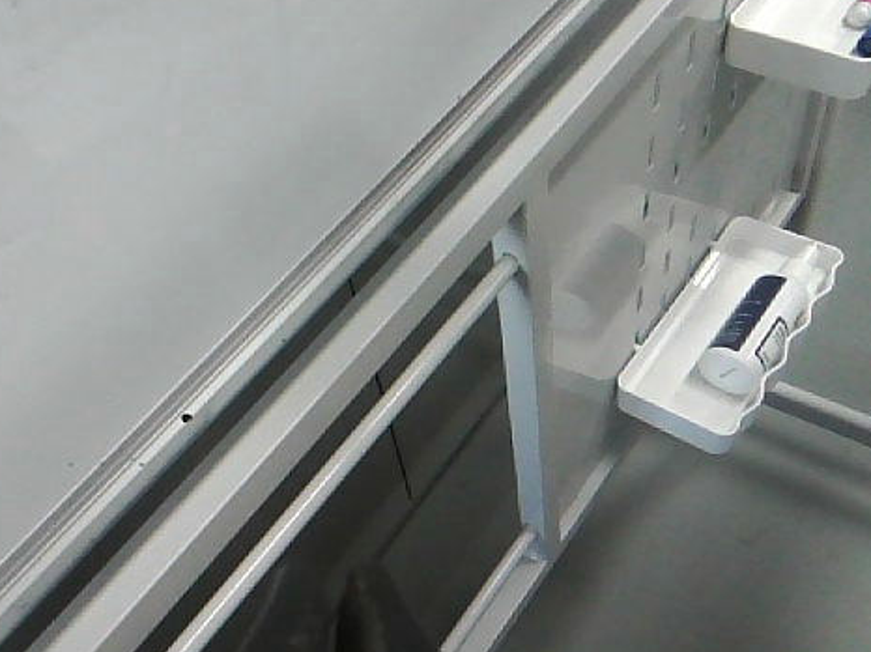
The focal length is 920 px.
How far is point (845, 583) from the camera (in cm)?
98.0
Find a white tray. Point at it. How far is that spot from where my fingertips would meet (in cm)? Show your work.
Where the fingertips would meet: pixel (329, 629), depth ≈ 11.6 cm
White tray: pixel (668, 396), depth ≈ 64.1 cm
Ahead = object depth − fingertip depth = 64.1 − 11.6 = 52.5 cm
Right of the fingertips ≈ 23.3 cm
Down from the fingertips ≈ -1.3 cm
Straight-line distance = √(ahead² + right² + down²) = √(52.5² + 23.3² + (-1.3)²) = 57.5 cm
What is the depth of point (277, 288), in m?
0.29
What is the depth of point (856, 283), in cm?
119.2
